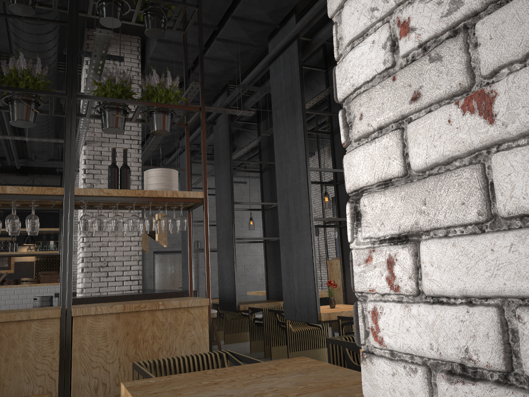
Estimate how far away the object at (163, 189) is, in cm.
452.7
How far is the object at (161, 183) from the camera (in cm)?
454.0
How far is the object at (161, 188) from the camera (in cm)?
453.0
